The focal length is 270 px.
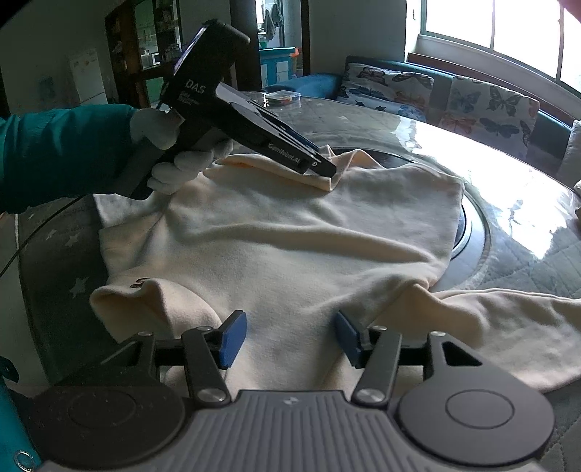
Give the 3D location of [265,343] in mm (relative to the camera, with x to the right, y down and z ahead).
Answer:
(-16, 55, 157)

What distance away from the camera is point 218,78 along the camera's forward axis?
0.16 m

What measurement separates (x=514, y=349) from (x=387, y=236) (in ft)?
0.48

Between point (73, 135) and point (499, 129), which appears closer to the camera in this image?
point (73, 135)

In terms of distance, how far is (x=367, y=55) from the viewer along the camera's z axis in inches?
61.13

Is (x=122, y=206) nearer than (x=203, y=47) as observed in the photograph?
No

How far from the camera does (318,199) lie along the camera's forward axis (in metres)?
0.27

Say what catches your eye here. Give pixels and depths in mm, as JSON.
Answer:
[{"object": "round table", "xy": [508, 203], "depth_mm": 271}, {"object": "cream garment", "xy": [290, 232], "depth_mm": 226}]

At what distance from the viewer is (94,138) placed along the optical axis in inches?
7.35

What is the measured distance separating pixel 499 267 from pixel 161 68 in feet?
10.93

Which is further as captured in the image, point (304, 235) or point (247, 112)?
point (304, 235)

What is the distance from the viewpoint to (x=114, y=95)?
3139 millimetres

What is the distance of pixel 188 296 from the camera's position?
0.15 m

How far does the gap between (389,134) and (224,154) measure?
0.31 metres

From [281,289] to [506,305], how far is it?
0.17 m

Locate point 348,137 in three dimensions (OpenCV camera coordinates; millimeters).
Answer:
(90, -185, 398)

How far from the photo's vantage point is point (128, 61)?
9.538 feet

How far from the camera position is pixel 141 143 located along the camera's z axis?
20.2 cm
